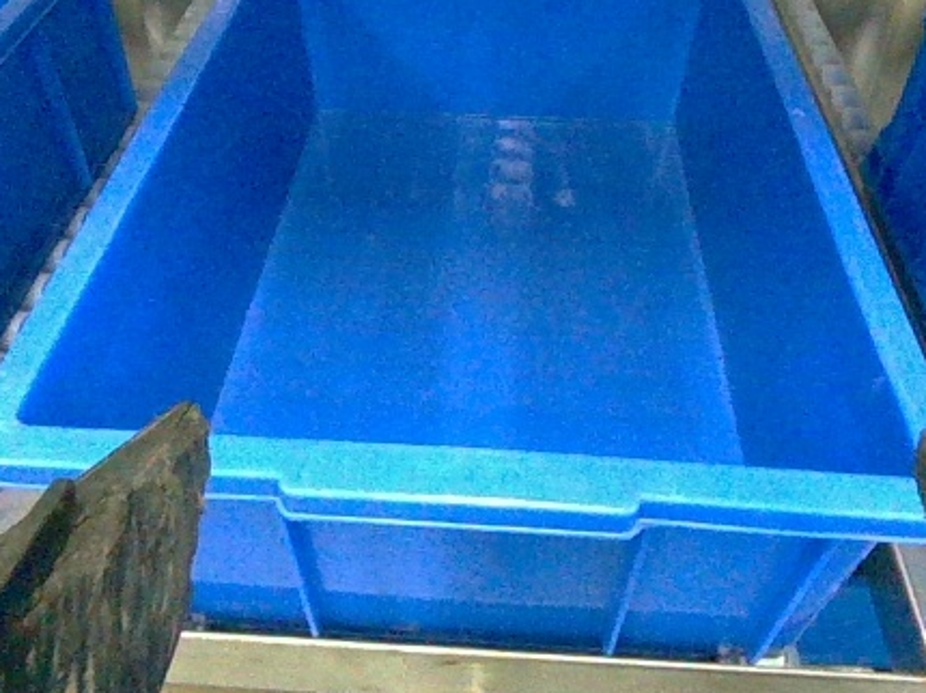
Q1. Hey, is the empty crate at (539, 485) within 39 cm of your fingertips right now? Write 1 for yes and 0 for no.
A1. 1

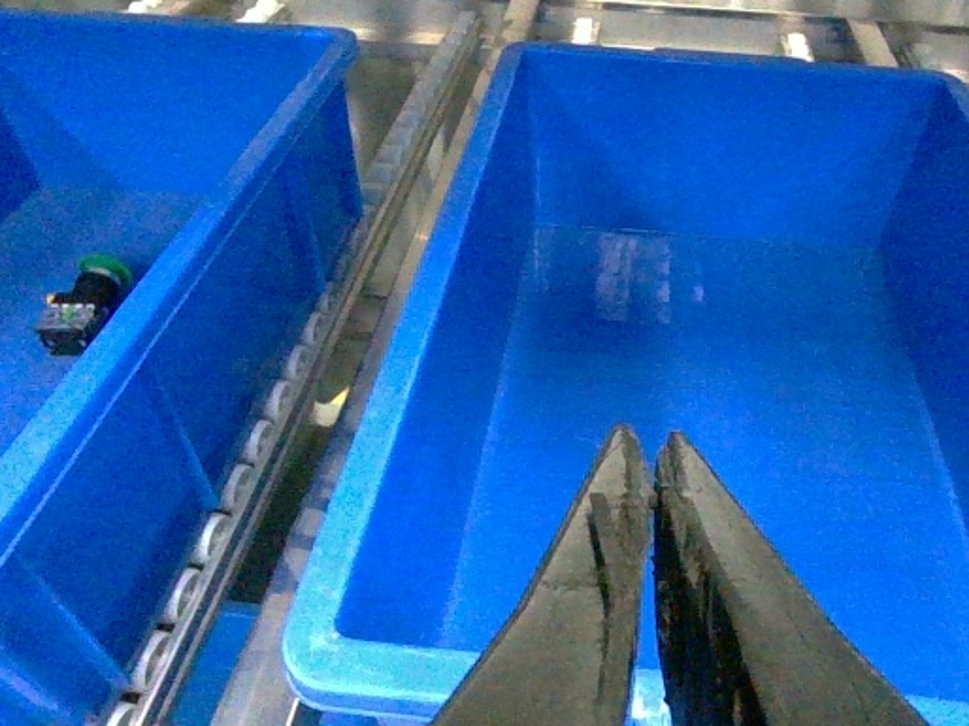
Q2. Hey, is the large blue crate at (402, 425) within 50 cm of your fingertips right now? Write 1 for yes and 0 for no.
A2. 1

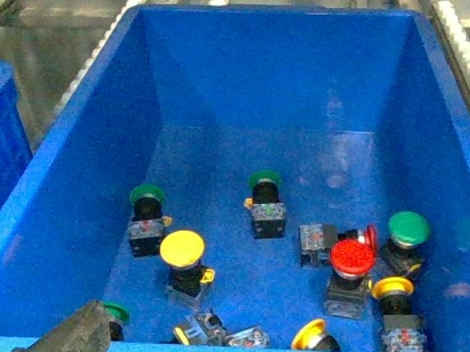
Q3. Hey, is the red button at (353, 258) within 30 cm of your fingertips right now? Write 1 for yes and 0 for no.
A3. 0

